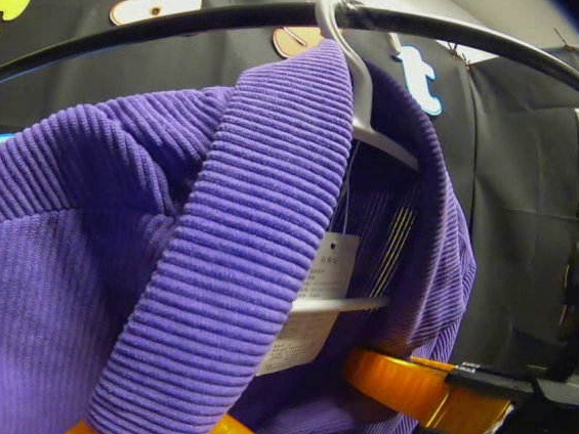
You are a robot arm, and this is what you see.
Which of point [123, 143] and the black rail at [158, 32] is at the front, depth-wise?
Point [123, 143]

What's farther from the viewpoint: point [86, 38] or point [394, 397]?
Point [86, 38]

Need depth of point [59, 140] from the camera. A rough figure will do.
8 cm

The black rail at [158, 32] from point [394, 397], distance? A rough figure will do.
27 cm

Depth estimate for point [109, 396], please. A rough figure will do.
7 cm

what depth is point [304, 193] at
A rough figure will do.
9 cm

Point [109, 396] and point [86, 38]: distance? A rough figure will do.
24 cm

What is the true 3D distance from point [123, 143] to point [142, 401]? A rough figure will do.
8 cm

